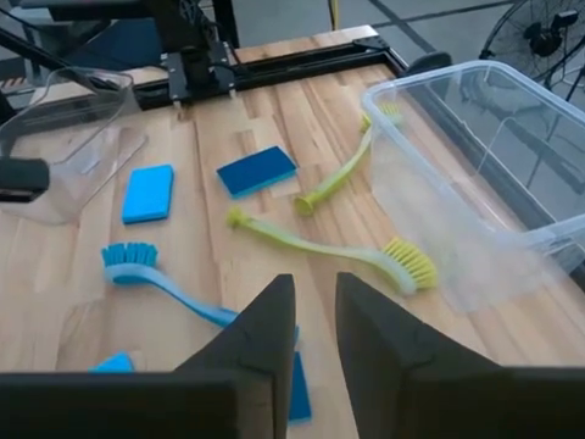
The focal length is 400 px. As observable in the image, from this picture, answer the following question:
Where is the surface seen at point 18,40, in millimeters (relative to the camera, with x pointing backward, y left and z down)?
(-616, 441, -288)

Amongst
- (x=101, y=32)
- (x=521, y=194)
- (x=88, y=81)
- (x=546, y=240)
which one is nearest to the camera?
(x=546, y=240)

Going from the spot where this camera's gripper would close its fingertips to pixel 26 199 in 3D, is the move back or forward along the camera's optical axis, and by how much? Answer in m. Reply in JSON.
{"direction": "forward", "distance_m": 0.158}

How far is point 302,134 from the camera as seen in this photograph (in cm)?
65.6

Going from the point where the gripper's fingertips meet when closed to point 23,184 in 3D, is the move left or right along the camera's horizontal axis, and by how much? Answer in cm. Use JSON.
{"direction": "left", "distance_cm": 17.5}

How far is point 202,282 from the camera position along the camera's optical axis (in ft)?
1.555

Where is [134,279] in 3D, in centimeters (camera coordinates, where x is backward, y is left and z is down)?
(-46.3, 18.8, 7.2)

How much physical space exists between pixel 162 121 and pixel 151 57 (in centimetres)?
99.6

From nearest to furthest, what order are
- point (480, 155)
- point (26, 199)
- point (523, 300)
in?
point (26, 199) → point (523, 300) → point (480, 155)

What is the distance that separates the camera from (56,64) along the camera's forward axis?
646mm

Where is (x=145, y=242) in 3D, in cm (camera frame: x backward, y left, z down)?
(-52.1, 19.7, 3.0)

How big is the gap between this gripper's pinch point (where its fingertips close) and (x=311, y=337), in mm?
326

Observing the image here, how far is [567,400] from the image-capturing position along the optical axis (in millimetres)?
35

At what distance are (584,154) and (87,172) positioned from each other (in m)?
0.632

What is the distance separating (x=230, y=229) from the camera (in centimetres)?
52.7

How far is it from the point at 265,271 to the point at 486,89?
0.355 metres

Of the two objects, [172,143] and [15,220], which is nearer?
[15,220]

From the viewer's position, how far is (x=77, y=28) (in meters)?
1.677

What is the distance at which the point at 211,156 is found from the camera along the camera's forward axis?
2.084 ft

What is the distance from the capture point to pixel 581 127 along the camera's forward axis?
1.306 feet

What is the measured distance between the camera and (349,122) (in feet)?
2.198

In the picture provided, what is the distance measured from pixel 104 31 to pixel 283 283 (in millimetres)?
2063

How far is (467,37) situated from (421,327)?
3.086 meters

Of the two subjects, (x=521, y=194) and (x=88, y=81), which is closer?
(x=521, y=194)

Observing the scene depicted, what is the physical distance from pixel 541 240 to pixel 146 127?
2.079 ft

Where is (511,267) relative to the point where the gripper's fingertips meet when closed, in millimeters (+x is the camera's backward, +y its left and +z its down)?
(-255, -192, 25)

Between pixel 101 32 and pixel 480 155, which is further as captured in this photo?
pixel 101 32
